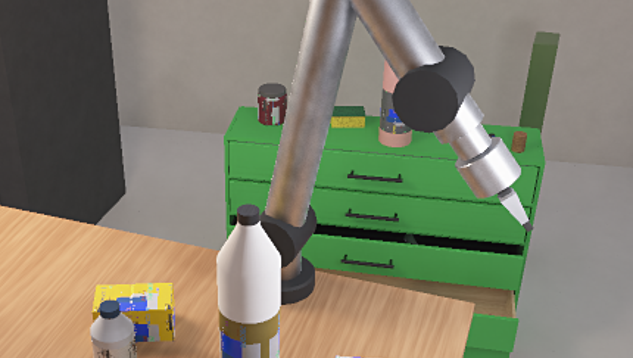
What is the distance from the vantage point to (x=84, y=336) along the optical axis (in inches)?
53.41

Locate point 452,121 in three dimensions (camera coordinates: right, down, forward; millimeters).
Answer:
(183, -77, 1203)

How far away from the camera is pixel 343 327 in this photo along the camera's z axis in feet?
4.620

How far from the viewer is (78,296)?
144.8cm

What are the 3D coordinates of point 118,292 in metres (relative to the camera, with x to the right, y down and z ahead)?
(-0.321, 0.184, 1.357)

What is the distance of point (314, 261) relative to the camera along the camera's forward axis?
247.5 centimetres

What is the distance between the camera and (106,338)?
1.204 metres

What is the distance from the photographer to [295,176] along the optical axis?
1344mm

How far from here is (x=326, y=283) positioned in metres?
1.512

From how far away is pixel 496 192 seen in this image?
4.027 ft

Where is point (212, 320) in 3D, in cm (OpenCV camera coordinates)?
(-17.2, 23.6, 140.9)

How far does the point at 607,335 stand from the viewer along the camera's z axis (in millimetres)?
2686
